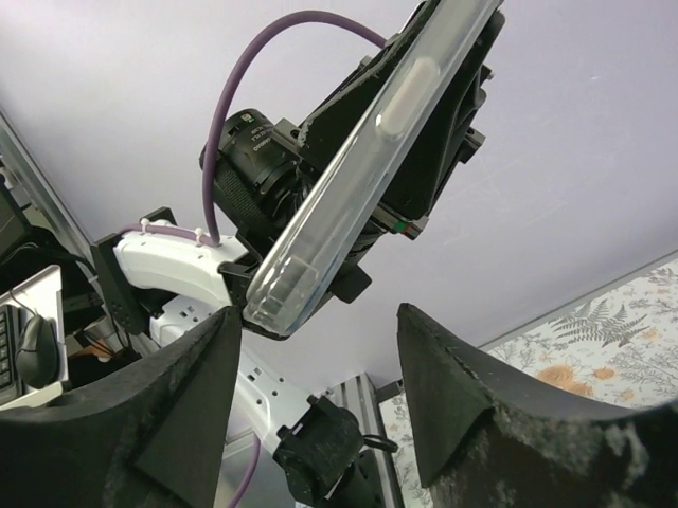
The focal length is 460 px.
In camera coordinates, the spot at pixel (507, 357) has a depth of 655 millimeters.
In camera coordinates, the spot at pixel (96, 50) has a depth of 667 millimeters.
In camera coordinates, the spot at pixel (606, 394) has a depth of 512 millimeters.
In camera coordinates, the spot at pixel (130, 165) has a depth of 710 millimeters.
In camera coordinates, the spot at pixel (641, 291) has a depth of 647 millimeters.
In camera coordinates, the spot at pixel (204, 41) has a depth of 672 millimeters.
